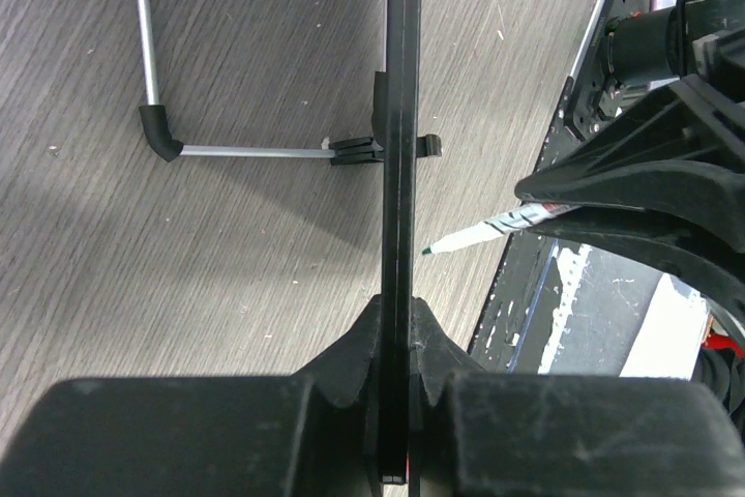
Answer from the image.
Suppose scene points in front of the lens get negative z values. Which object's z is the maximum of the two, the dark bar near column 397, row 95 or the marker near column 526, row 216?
the dark bar

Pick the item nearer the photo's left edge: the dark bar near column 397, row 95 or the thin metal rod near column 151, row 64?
the thin metal rod

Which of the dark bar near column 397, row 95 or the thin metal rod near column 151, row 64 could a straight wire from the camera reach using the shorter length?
the dark bar

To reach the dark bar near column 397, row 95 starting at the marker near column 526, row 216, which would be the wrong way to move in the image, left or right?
right

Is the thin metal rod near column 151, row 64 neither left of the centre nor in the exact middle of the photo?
no

